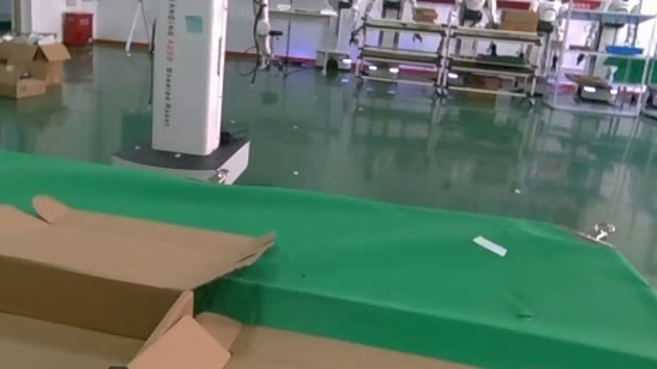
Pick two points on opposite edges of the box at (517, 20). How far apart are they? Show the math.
Real size ~ 34.7 cm
Opposite edges: (503, 19), (538, 22)
Size in pixels = sqrt((538 - 503)**2 + (22 - 19)**2) = 35 px
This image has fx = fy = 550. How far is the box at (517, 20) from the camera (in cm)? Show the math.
Depth = focal length * real size / size in pixels = 550 * 34.7 / 35 = 545.3 cm
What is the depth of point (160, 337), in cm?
37.2
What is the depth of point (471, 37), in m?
5.793
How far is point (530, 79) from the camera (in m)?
5.801
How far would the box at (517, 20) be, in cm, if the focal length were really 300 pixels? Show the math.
Depth = focal length * real size / size in pixels = 300 * 34.7 / 35 = 297.4 cm
